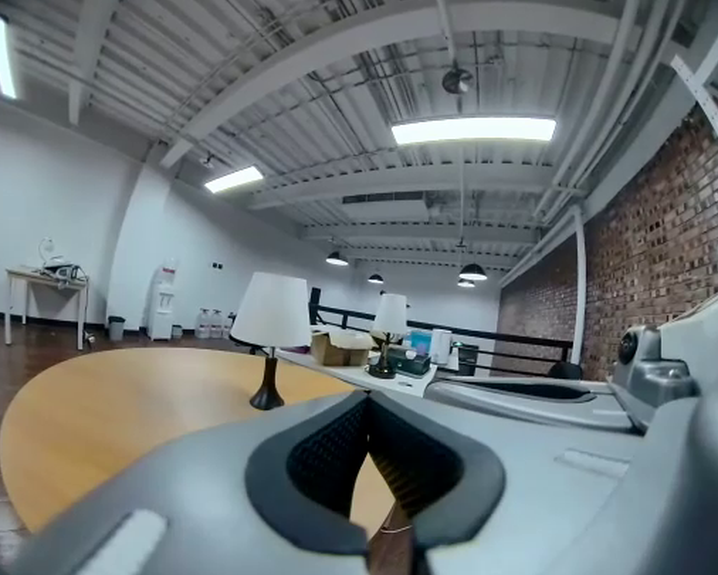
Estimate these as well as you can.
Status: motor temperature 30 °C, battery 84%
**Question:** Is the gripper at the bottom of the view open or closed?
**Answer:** The gripper looks partly open, with a gap between its dark jaws.

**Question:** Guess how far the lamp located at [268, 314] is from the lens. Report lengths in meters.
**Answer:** 0.48 metres

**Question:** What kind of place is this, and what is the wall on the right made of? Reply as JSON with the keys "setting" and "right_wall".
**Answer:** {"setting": "large indoor room", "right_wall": "brick"}

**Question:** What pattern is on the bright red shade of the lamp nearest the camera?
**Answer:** The nearest lamp's shade isn't red; it is plain white.

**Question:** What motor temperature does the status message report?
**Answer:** 30 °C

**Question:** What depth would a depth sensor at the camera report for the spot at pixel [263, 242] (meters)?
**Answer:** 4.71 metres

